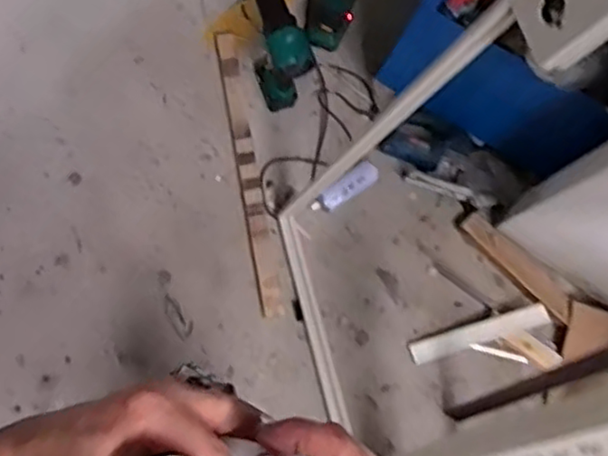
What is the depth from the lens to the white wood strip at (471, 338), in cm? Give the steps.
Opposite edges: (410, 355), (547, 312)
Physical size across the view ≈ 32.9 cm
Apparent size = √((547 − 410)² + (355 − 312)²) = 144 px
Focal length ≈ 650 px
Distance = focal length × physical size ÷ apparent size = 650 × 32.9 ÷ 144 = 148.5 cm
